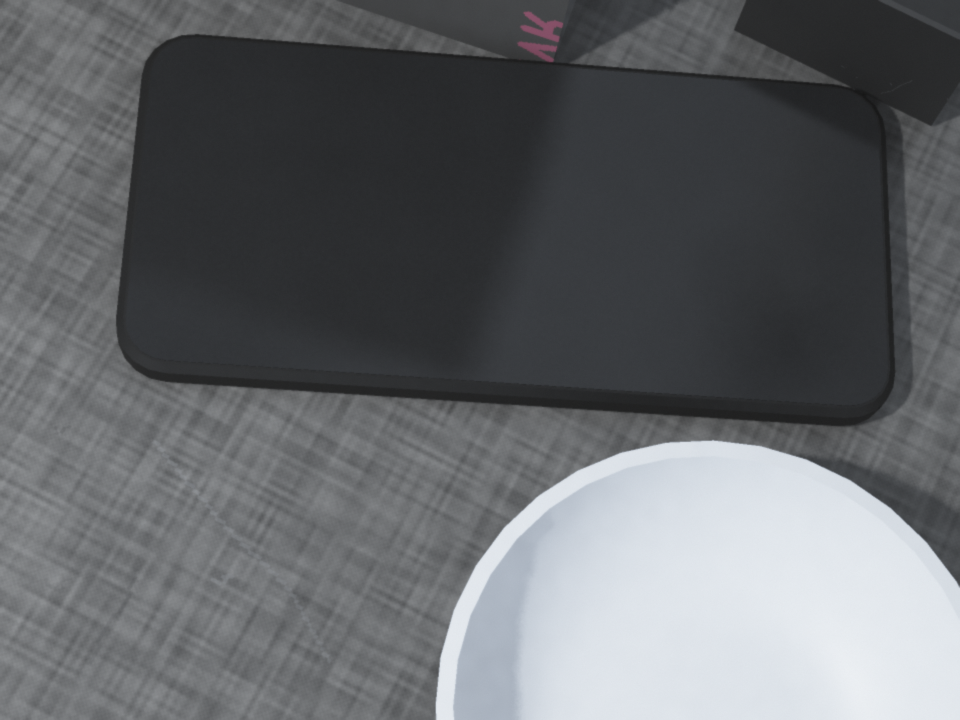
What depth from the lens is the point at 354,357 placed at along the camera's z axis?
0.40 m

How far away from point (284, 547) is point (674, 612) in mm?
75

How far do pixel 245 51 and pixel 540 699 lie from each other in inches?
5.70

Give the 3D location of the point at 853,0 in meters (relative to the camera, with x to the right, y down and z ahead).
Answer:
(0.075, -0.072, 0.417)

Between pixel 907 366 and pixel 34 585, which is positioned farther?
pixel 907 366

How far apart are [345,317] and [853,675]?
0.12 meters

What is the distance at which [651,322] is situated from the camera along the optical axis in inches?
16.19

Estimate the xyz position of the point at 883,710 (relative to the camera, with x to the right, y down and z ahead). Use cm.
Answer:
(7.5, 6.5, 38.7)

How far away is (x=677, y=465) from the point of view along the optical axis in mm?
382

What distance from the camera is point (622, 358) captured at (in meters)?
0.41

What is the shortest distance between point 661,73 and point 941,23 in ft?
0.19

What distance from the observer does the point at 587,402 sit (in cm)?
40.7

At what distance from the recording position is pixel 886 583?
1.266ft

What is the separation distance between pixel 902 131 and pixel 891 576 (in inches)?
4.19

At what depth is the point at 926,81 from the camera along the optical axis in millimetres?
429

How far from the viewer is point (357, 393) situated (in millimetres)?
406

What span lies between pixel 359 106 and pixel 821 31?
0.10 m

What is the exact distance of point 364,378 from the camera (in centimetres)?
40.2

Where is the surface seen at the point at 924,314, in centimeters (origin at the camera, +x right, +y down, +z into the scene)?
(9.2, -0.9, 42.7)
